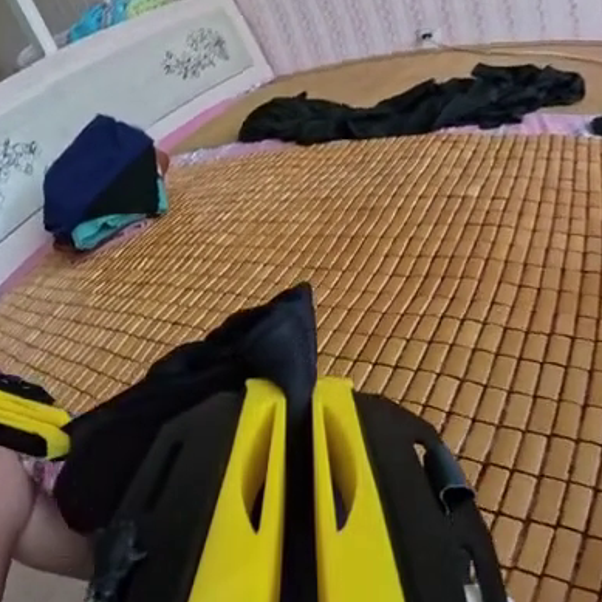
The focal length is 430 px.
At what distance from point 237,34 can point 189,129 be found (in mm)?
647

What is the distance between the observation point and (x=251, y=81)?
218.8 centimetres

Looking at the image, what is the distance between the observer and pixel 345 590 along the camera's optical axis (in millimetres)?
58

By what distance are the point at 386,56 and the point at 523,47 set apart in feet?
2.162

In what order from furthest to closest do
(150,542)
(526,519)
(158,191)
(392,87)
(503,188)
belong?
(392,87) > (158,191) > (503,188) > (526,519) > (150,542)

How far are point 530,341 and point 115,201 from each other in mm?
1038

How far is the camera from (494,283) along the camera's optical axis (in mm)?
502

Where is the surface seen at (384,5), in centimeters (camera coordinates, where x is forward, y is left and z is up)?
(174.4, -37.8, 135.0)

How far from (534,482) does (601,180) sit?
545mm

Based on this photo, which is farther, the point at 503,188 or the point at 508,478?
the point at 503,188

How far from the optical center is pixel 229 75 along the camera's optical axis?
208.6 cm

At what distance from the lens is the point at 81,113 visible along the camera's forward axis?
1.524 metres

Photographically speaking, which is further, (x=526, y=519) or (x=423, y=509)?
(x=526, y=519)

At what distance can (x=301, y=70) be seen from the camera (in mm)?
2213

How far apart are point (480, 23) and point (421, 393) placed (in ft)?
6.091

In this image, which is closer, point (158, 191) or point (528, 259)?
point (528, 259)

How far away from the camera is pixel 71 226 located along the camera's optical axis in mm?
1061

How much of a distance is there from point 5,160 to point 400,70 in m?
1.529

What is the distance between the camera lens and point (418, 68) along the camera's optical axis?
1.607m

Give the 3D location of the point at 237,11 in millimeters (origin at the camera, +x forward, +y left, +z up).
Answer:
(2063, 316, 1550)

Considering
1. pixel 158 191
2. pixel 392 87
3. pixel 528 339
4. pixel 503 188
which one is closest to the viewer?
pixel 528 339

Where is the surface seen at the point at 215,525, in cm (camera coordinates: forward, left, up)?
(6.9, 1.5, -3.9)

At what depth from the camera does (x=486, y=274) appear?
52.1 cm
